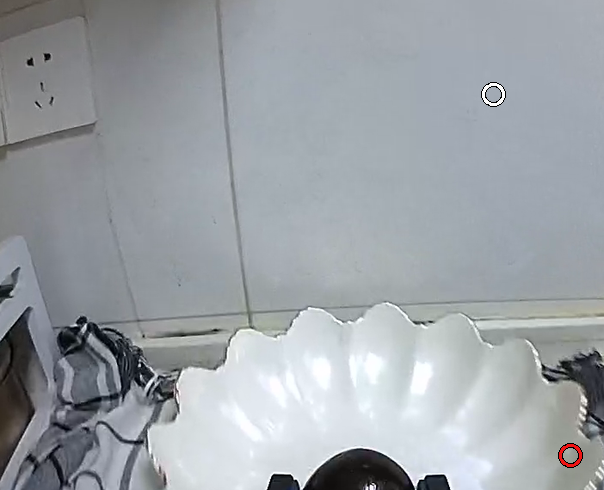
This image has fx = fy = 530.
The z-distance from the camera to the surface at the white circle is 0.387 m.
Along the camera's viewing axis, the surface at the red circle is 0.282 m out.
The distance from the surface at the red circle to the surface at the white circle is 0.274 m.
